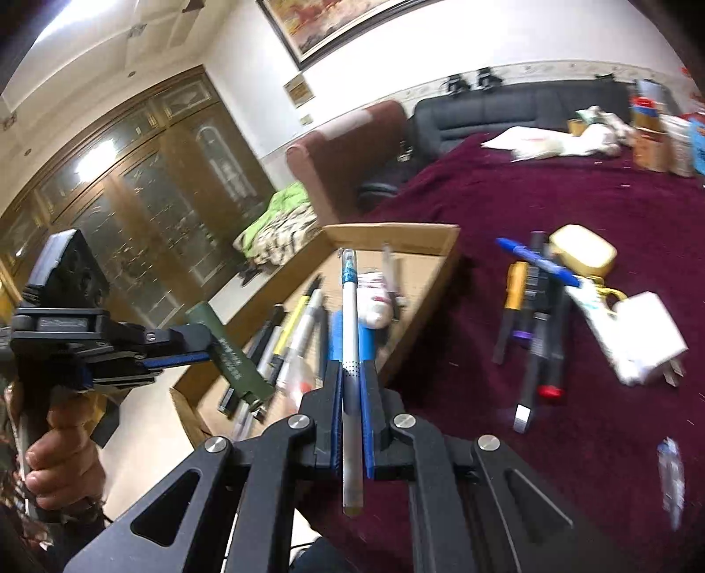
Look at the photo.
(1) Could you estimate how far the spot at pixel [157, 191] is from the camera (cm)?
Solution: about 218.2 centimeters
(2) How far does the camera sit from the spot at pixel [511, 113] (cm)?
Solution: about 101.9 centimeters
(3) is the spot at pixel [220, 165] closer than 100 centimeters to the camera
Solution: no
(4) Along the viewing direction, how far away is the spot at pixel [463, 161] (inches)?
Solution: about 19.2 inches
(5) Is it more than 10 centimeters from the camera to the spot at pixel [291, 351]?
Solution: yes
